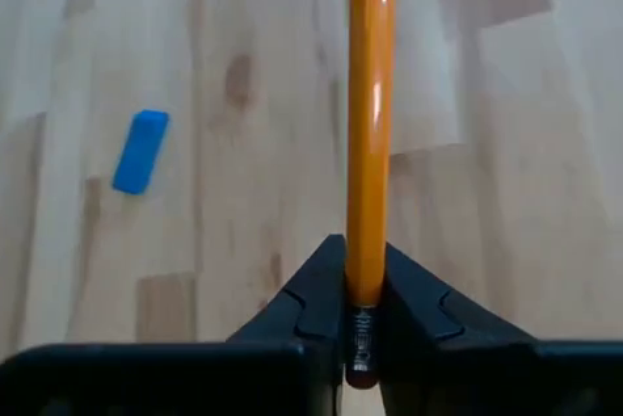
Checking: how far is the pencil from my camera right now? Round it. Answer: 0.07 meters
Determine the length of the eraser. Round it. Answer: 0.05 meters
